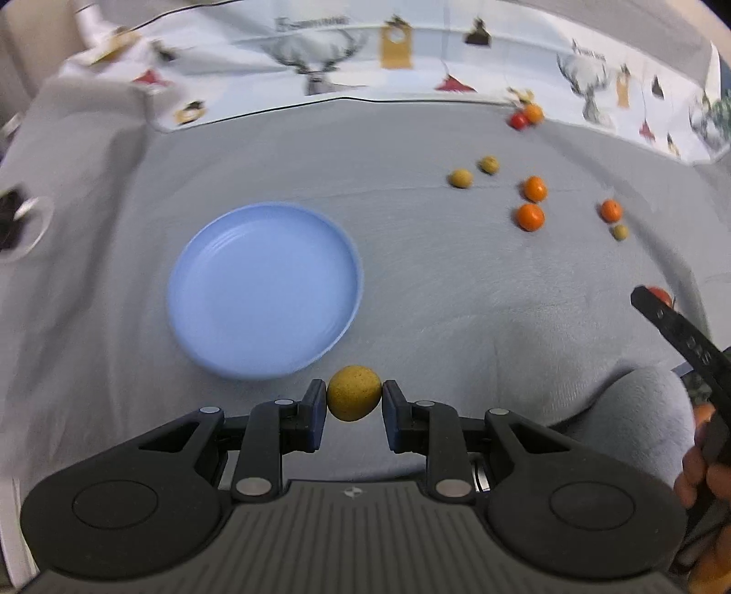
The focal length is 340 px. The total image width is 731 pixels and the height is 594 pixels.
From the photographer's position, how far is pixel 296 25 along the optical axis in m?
0.435

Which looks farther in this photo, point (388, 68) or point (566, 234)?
point (388, 68)

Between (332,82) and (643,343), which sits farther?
(332,82)

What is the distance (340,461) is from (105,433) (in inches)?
9.24

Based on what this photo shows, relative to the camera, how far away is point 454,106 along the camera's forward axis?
498mm

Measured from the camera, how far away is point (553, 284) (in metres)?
0.363

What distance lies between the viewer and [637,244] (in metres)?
0.401

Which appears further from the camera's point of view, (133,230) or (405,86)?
(405,86)

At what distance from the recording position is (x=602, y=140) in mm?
517

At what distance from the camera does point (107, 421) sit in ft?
0.851

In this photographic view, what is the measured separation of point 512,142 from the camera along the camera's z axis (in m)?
0.471

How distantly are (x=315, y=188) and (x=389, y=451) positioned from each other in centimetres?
31.3

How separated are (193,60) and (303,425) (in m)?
0.637

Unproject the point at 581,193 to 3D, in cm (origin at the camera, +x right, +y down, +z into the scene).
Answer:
(36.1, -18.0, 43.6)

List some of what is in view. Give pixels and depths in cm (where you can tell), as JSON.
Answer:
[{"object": "empty blue plate", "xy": [264, 290], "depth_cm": 33.5}, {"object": "clear container", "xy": [23, 224]}, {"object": "grey cloth", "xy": [457, 283], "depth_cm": 35.7}, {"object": "small yellow-brown fruit", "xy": [354, 392], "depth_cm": 13.4}]

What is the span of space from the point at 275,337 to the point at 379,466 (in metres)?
0.153

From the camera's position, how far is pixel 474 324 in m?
0.337

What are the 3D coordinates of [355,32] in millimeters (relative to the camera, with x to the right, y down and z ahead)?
(-2, -491, 467)
